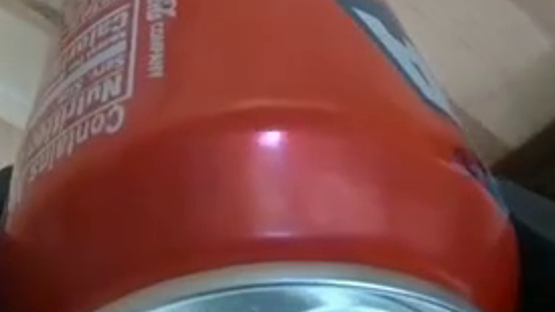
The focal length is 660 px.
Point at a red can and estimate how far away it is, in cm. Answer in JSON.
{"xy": [256, 250], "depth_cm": 6.5}
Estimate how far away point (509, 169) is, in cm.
22.1
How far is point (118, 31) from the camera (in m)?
0.09
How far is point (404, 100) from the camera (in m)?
0.08
